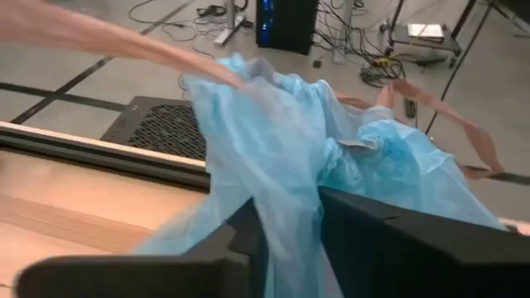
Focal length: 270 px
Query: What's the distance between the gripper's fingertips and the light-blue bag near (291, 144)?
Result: around 2.5 centimeters
